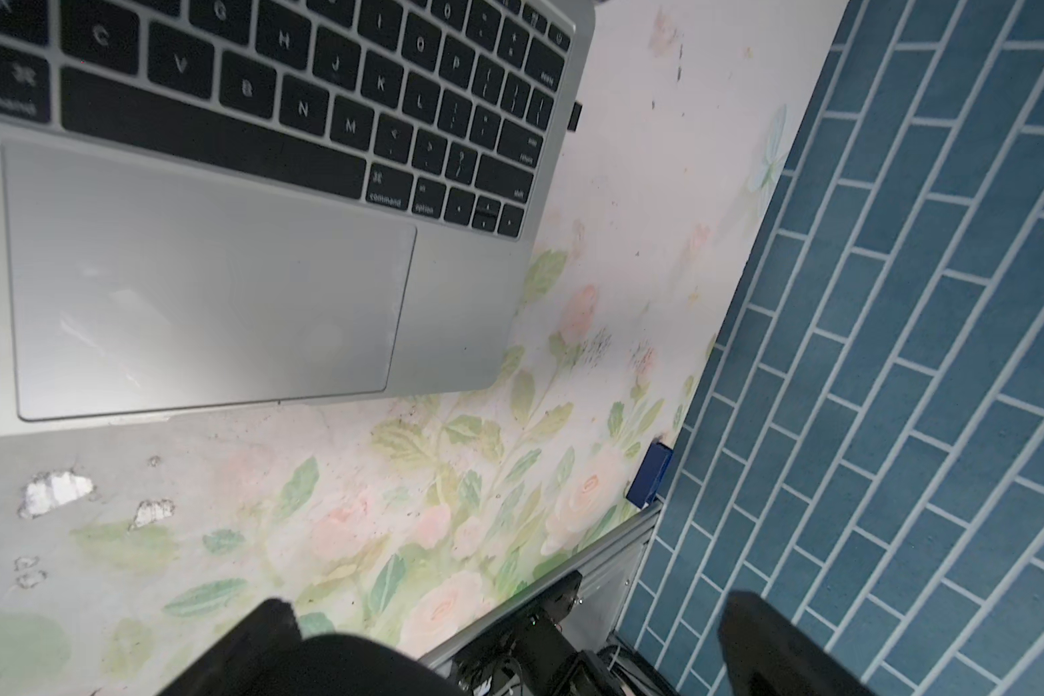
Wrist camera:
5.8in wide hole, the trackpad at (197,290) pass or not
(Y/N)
Y
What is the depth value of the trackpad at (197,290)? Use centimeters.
The estimated depth of the trackpad at (197,290) from the camera is 17.0cm.
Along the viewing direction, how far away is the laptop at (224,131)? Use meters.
The depth of the laptop at (224,131) is 0.155m.
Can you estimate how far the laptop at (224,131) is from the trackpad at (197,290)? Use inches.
Measured in 3D, the distance from the trackpad at (197,290) to the laptop at (224,131) is 2.2in.
